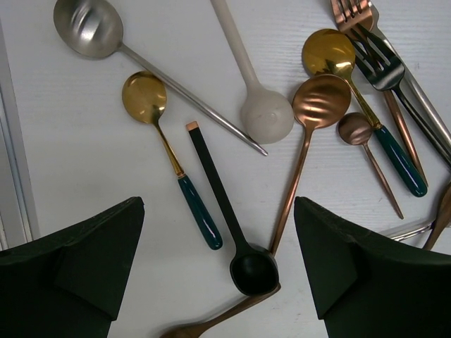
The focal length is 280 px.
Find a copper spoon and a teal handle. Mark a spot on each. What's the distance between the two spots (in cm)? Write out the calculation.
Copper spoon: pixel (354, 127), depth: about 25.0 cm
Teal handle: pixel (207, 227), depth: about 26.9 cm
Difference across the image: about 16.5 cm
Depth difference = 26.9 - 25.0 = 1.9 cm
Distance = sqrt(difference across the image^2 + depth difference^2) = sqrt(16.5^2 + 1.9^2) = 16.6 cm
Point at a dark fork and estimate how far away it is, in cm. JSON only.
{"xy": [382, 70], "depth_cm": 22.8}
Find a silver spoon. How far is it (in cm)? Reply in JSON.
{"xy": [88, 24], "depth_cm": 21.7}
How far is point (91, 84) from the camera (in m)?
0.249
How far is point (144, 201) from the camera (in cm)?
27.4
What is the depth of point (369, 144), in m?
0.259
